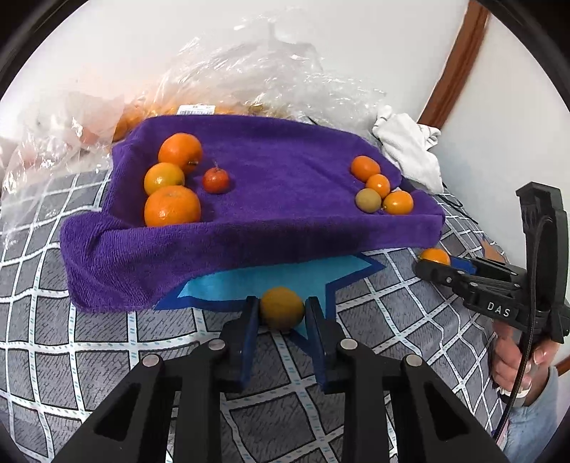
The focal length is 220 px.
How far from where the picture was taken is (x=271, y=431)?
3.23 inches

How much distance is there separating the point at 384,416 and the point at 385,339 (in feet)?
0.34

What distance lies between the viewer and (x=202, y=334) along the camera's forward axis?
0.11 m

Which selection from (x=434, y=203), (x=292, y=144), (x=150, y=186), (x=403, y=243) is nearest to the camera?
(x=150, y=186)

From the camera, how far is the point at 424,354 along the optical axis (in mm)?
129

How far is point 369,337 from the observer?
0.438 feet

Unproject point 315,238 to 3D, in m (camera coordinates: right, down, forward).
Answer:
(0.023, -0.006, 0.147)

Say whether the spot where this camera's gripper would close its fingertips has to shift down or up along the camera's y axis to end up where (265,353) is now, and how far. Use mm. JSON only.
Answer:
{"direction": "down", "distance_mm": 25}

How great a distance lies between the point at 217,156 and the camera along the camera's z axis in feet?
0.74

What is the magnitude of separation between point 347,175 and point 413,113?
0.49 m

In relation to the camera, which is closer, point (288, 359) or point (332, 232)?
point (288, 359)

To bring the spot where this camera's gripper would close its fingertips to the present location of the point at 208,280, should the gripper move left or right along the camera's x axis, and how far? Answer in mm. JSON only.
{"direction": "left", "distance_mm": 46}

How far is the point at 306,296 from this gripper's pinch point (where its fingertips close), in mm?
22

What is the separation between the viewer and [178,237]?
4.14 inches

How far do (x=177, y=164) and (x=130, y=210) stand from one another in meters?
0.06

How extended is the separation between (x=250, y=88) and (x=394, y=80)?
15.08 inches

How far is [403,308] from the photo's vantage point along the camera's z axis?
15.7 centimetres

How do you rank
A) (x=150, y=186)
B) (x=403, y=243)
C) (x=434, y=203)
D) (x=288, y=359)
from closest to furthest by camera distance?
(x=288, y=359)
(x=150, y=186)
(x=403, y=243)
(x=434, y=203)

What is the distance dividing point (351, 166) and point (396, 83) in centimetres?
39.6

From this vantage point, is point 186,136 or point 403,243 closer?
point 186,136

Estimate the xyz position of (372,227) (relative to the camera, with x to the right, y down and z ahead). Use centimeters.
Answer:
(7.2, -1.6, 16.6)

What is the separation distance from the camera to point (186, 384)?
55 millimetres

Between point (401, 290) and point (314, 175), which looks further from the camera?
point (314, 175)

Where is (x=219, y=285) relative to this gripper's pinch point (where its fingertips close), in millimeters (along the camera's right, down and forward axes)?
(-39, -11, 1)

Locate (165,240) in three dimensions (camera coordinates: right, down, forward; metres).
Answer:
(-0.060, -0.003, 0.102)

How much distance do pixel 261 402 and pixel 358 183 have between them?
0.26 metres

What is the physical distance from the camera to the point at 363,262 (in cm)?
18.0
